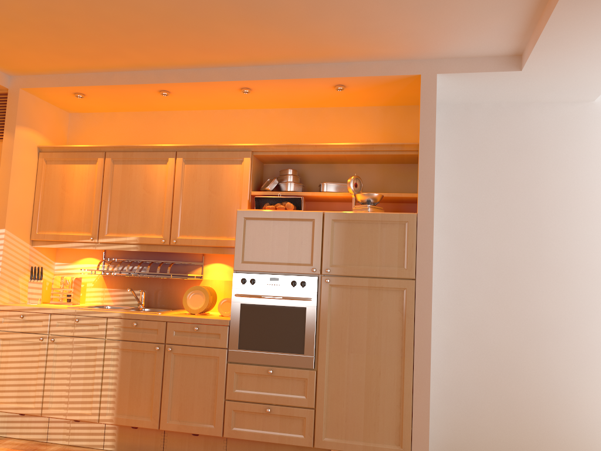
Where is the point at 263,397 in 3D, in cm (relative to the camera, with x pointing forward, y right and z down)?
(335, -24, 111)

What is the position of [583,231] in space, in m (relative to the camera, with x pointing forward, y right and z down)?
(3.62, 1.97, 0.04)

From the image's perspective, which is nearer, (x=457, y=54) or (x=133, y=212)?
(x=457, y=54)

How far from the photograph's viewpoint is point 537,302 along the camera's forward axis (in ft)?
11.9

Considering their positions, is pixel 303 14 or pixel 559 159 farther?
pixel 559 159

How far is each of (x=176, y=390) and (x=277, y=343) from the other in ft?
2.51

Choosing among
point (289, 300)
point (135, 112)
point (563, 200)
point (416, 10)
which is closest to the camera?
point (416, 10)

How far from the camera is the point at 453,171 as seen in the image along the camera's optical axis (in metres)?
3.84

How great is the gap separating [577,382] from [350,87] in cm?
254

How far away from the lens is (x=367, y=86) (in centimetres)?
361

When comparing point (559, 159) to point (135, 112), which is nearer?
point (559, 159)

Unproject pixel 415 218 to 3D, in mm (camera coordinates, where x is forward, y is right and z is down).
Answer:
(3274, 726, -42)

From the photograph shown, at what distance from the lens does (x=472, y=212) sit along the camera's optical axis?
3.79 metres

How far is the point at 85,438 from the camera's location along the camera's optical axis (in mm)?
3667

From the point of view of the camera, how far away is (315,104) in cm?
405

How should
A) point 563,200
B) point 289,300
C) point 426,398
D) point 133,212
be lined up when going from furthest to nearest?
point 133,212
point 563,200
point 289,300
point 426,398

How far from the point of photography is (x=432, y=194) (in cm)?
327

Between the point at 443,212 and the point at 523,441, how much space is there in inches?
65.3

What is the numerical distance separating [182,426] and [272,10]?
104 inches

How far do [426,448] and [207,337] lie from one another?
60.6 inches

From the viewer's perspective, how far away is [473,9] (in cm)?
273

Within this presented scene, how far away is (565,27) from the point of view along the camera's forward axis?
267cm

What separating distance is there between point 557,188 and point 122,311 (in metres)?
3.20
